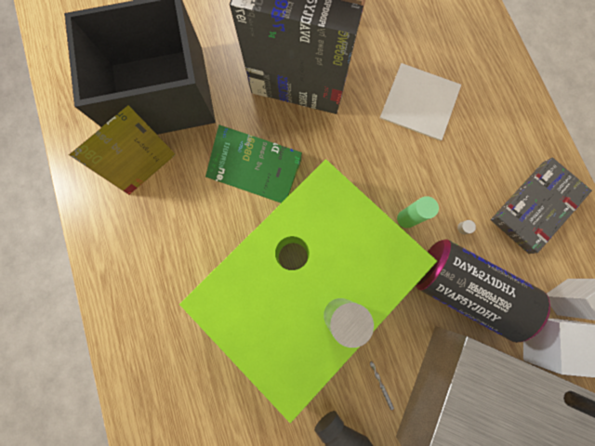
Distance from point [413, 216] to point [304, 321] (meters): 0.16 meters
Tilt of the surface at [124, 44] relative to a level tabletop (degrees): 90°
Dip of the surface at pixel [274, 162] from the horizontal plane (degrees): 22°
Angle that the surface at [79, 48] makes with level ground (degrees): 90°
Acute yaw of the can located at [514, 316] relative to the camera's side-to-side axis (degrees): 29°
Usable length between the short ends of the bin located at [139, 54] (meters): 0.12 meters
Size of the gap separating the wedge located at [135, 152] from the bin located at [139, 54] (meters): 0.01 meters
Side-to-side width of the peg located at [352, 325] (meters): 0.03 meters
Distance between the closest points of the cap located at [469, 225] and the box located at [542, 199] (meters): 0.03 meters
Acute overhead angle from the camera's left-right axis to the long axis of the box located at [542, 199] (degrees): 45°
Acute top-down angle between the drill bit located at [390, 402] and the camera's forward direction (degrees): 23°
